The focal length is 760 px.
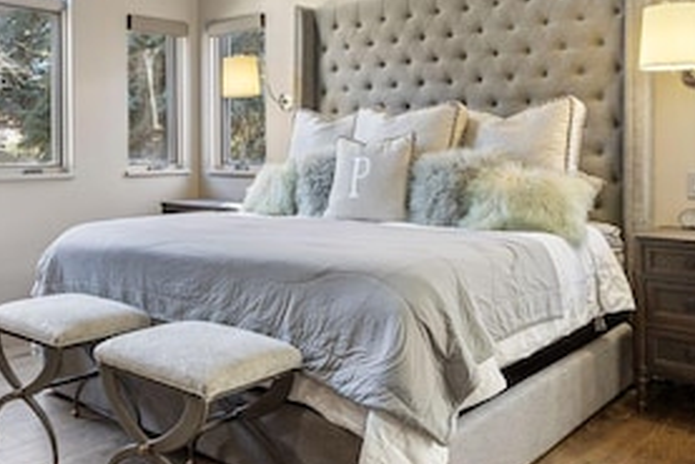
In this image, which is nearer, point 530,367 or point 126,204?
point 530,367

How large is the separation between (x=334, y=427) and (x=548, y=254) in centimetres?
117

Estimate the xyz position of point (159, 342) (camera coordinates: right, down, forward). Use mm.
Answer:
(-579, 332, 2290)

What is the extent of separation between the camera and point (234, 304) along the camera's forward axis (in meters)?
2.58

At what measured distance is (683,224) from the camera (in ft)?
12.3

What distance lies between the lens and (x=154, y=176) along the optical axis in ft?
17.5

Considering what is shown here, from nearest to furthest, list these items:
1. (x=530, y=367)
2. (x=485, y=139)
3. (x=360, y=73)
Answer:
(x=530, y=367)
(x=485, y=139)
(x=360, y=73)

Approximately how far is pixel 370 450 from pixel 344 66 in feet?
10.1

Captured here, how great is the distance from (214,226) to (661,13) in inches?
85.7

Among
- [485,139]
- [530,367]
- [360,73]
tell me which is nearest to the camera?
[530,367]

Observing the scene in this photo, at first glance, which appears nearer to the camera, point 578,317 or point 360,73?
point 578,317

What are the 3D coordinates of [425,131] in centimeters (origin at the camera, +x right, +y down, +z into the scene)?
(38, -52, 395)

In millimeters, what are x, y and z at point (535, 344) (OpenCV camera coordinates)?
(647, 387, 2909)

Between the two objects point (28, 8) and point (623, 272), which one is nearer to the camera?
point (623, 272)

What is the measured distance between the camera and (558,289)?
306cm

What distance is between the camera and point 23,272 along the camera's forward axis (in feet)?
14.9

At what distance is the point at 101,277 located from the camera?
3011 mm

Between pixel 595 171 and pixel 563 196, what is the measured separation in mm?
804

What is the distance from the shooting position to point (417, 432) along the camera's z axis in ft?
7.39

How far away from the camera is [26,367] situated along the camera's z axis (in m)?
3.73

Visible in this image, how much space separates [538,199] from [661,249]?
57cm

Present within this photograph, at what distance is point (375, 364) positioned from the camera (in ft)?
7.28

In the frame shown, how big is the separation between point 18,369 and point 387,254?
2.22 m
